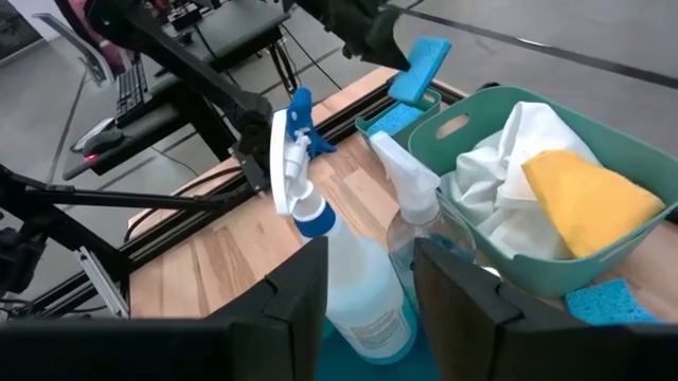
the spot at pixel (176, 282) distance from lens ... 0.625 m
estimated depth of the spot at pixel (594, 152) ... 0.413 m
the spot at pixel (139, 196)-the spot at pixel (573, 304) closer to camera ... the spot at pixel (573, 304)
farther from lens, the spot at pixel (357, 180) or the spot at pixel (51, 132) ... the spot at pixel (51, 132)
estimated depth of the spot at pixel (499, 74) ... 2.094 m
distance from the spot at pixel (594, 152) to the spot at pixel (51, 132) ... 4.867 m
